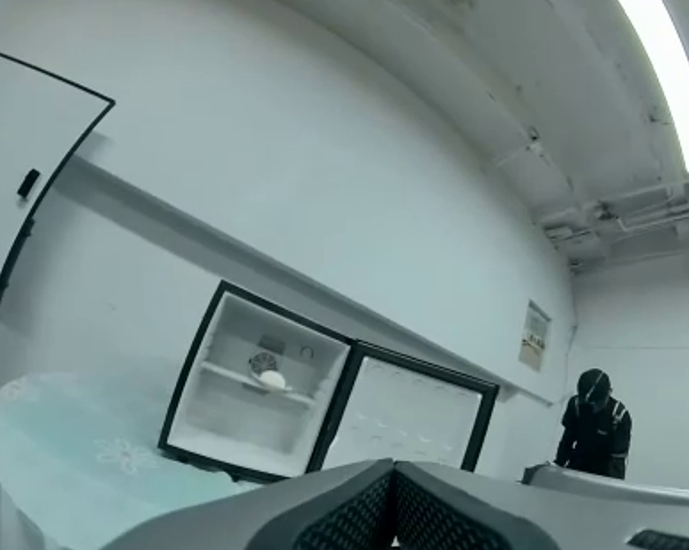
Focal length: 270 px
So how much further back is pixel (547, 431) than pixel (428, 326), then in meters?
about 0.33 m

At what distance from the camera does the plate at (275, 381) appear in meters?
about 0.71 m

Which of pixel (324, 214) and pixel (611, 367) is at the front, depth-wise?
pixel (324, 214)

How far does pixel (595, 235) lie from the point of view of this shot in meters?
about 1.76 m

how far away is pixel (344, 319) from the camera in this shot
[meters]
about 1.36 m

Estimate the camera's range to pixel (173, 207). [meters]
about 1.08 m

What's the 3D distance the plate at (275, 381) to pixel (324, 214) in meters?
about 0.84 m

